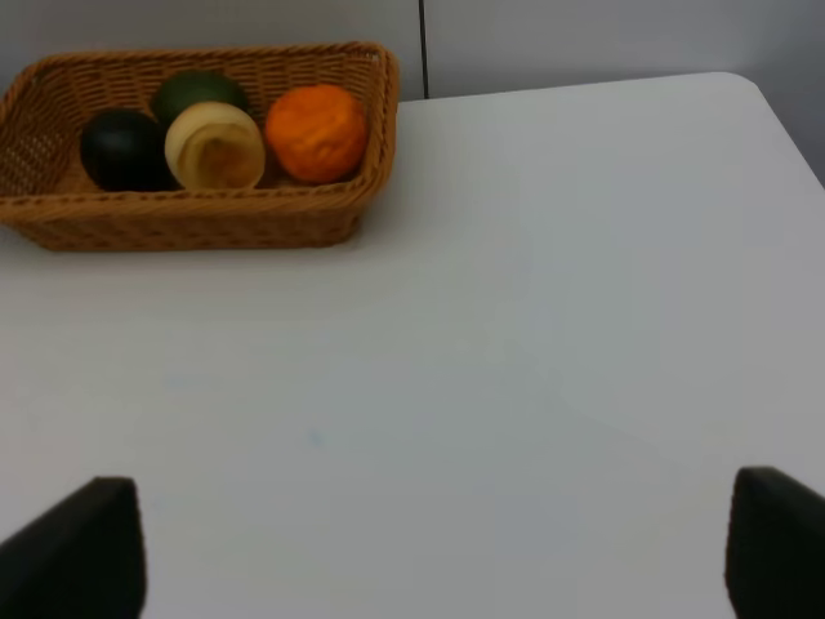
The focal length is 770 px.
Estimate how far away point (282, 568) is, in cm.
39.4
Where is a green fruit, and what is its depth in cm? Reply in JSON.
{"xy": [200, 90], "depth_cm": 59.0}
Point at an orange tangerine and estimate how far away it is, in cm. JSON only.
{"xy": [316, 133], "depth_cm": 55.3}
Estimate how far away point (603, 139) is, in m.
0.62
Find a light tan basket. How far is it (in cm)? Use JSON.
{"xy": [195, 223], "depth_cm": 51.9}
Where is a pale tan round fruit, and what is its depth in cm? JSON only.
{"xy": [215, 145], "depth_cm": 54.0}
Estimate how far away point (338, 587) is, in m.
0.39
